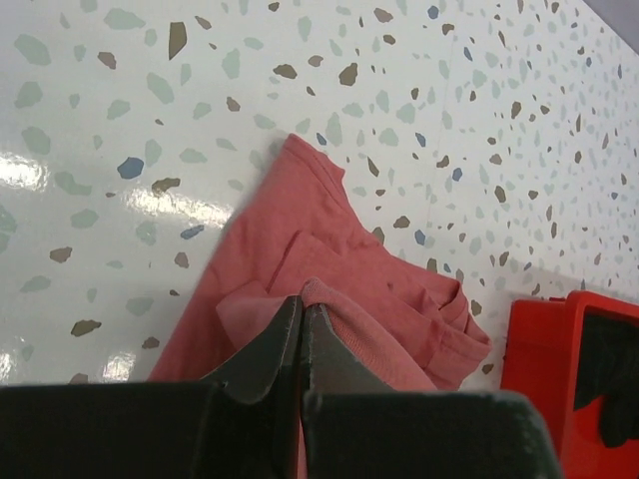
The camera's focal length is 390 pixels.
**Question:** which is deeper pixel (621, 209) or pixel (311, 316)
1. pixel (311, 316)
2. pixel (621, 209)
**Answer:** 2

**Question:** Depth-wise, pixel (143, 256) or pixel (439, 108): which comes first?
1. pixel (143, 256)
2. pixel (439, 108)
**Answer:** 1

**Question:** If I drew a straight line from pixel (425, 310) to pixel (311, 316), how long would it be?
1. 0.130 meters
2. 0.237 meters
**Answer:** 2

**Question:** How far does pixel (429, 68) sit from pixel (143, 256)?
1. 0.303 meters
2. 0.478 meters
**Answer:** 1

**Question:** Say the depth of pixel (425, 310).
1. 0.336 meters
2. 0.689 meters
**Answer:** 1

